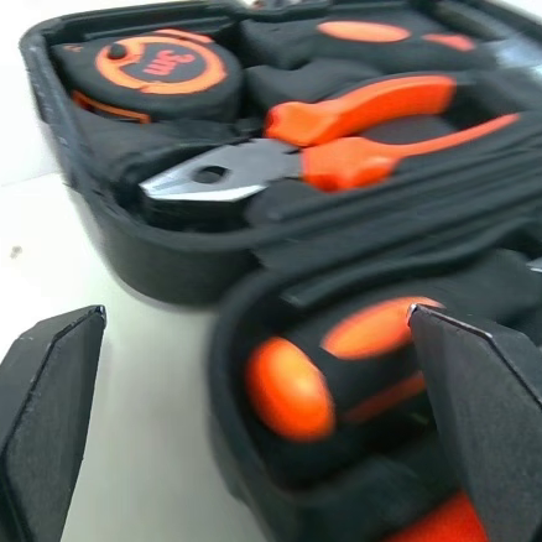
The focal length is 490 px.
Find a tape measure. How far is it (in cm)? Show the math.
Position in the image: (165, 73)
Edge pixels: (65, 77), (242, 74)
Size in pixels = sqrt((242 - 65)^2 + (77 - 74)^2) = 177 px
Physical size ≈ 6.1 cm
Distance = focal length * physical size / size in pixels = 490 * 6.1 / 177 = 16.9 cm
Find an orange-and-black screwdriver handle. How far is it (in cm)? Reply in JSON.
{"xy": [340, 368], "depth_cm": 10.0}
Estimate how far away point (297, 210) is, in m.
0.12
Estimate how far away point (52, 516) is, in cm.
7.0
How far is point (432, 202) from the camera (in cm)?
13.1
